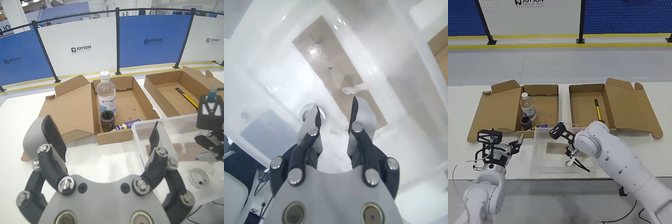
Of the black cylinder seen at column 107, row 120 and the white table seen at column 2, row 131, the camera is farther from the white table.
From the open cardboard box seen at column 126, row 136 to the black cylinder seen at column 107, row 120 it is 7.9 centimetres.
Comparing the spray can seen at column 126, row 125 and the bin seen at column 137, row 127, the more distant object is the spray can.
From the spot at pixel column 52, row 61 to the spray can seen at column 126, row 125 it is 246.9 centimetres.
Looking through the camera, the spot at pixel column 189, row 119 is about 30.7 centimetres away.
Measured from the camera, the open cardboard box seen at column 126, row 136 is 33.0 centimetres away.
Between the spot at pixel column 145, row 75 and the spot at pixel column 6, row 168, the greater distance from the camera belongs to the spot at pixel column 145, row 75.
The camera sees the spot at pixel column 188, row 74 at a depth of 53.1 centimetres.
